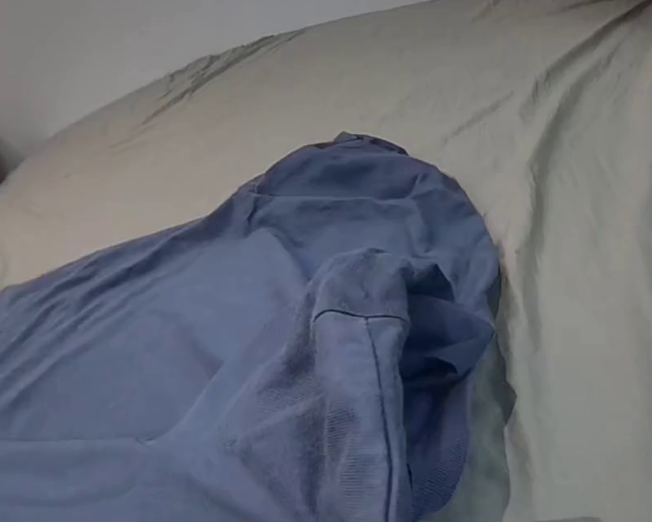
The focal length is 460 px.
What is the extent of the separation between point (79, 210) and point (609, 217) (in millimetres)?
774

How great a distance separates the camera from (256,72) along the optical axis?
0.99m

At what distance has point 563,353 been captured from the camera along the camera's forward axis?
251mm

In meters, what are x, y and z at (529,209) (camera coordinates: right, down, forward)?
(0.167, -0.047, 0.357)

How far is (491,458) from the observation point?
0.718 ft

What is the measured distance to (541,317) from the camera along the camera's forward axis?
0.28 m

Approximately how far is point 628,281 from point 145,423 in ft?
1.16

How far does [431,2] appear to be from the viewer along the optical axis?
3.630 ft

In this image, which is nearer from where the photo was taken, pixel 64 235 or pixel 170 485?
pixel 170 485

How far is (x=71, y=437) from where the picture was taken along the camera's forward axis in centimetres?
31.9

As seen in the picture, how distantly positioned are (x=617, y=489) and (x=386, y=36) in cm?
94.7

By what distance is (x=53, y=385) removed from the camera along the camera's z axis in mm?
380

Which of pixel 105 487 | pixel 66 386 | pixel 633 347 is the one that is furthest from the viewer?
pixel 66 386

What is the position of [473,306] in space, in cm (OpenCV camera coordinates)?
(9.4, 2.8, 28.3)

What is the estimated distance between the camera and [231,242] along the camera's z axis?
1.423ft

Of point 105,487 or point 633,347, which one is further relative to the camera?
point 105,487

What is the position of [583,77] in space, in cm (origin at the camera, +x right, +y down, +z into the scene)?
(33.0, -25.9, 52.5)

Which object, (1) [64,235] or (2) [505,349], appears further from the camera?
(1) [64,235]

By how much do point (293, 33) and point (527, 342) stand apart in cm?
120.5

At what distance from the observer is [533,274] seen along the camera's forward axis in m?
0.31

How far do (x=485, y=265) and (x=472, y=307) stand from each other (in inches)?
1.69

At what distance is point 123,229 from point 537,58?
0.64 metres

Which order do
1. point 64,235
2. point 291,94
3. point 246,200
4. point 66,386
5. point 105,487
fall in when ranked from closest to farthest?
point 105,487 < point 66,386 < point 246,200 < point 64,235 < point 291,94
